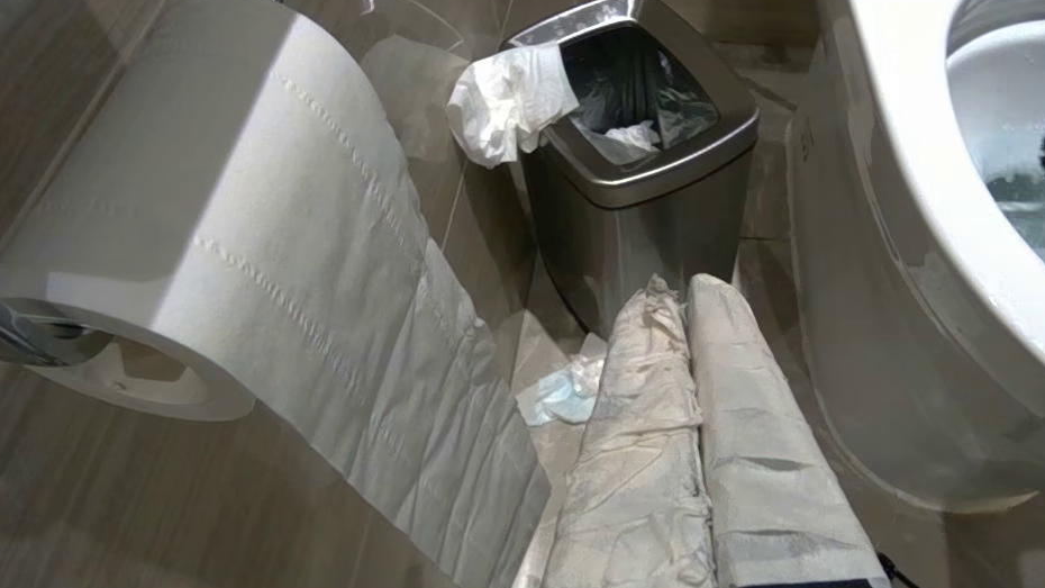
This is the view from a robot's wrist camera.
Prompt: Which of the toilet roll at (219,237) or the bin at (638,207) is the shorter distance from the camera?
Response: The toilet roll.

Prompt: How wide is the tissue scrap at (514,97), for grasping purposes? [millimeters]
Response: About 108 mm.

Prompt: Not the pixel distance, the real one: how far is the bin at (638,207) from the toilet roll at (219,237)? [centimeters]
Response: About 48.3 cm.

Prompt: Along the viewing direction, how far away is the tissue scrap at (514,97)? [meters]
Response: About 0.644 m.

